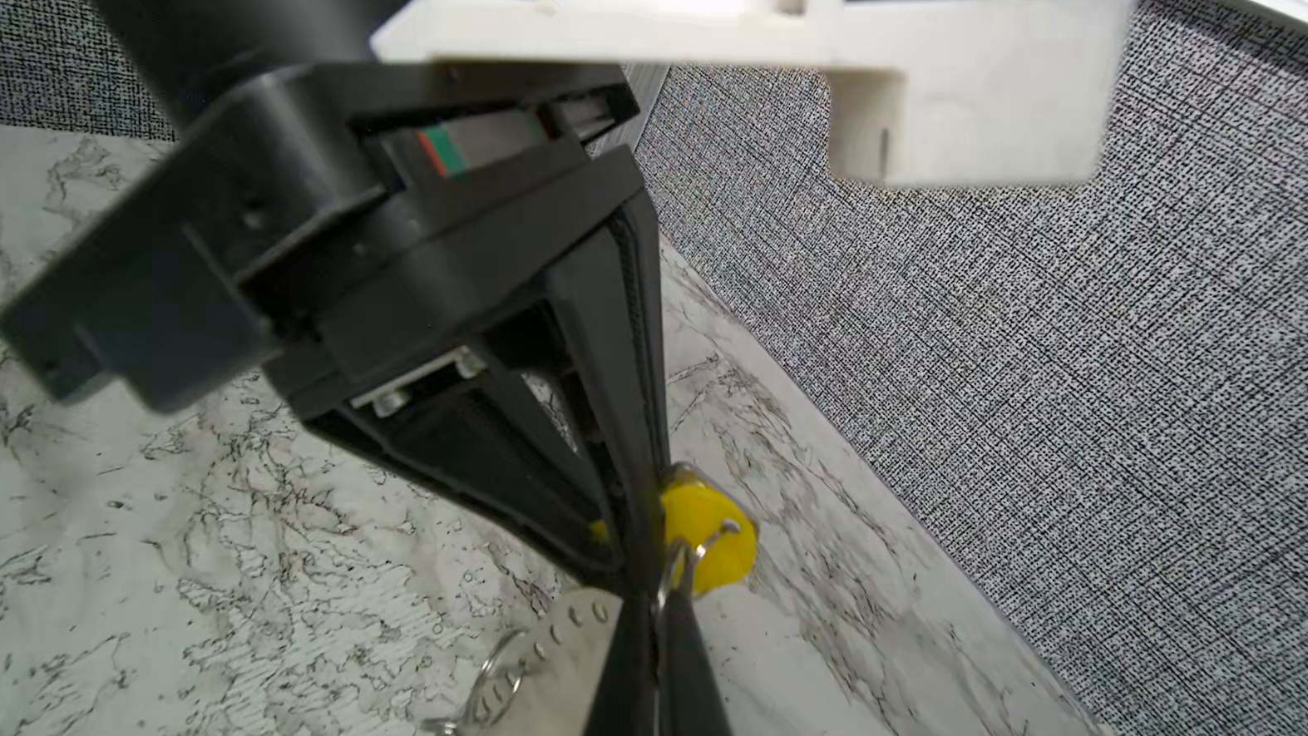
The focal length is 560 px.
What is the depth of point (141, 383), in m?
0.070
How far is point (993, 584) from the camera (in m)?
0.546
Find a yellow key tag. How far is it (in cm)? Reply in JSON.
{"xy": [698, 506], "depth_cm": 11.6}
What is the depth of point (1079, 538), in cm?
50.2
